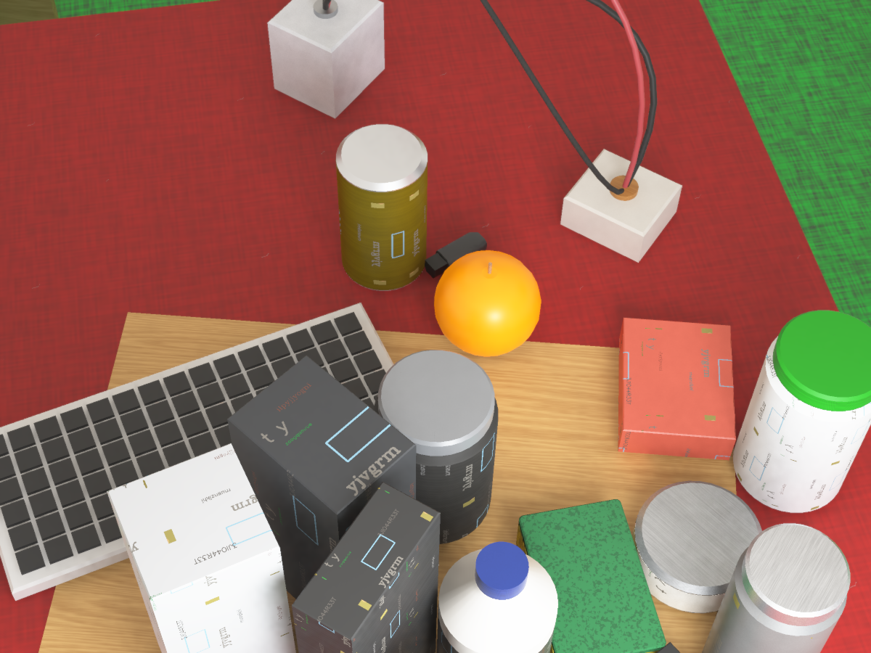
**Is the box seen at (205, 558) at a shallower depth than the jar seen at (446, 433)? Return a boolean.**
true

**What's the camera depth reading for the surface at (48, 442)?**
99.7 cm

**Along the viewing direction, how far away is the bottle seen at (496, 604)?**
80.8 cm

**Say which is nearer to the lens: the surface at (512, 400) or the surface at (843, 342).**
the surface at (843, 342)

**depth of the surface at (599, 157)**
114.3 cm

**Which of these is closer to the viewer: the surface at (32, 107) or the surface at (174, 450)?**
the surface at (174, 450)

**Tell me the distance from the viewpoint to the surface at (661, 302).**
110.1 cm

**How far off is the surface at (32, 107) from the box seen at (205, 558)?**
60.6 cm

